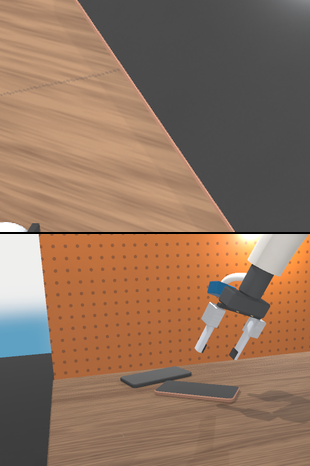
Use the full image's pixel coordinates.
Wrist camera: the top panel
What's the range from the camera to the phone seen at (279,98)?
~173 mm
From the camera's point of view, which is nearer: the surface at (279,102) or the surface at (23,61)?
the surface at (279,102)
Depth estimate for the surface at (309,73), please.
~169 mm
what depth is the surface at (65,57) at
~219 mm
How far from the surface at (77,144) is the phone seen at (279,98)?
~83 mm
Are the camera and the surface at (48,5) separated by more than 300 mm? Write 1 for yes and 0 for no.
0
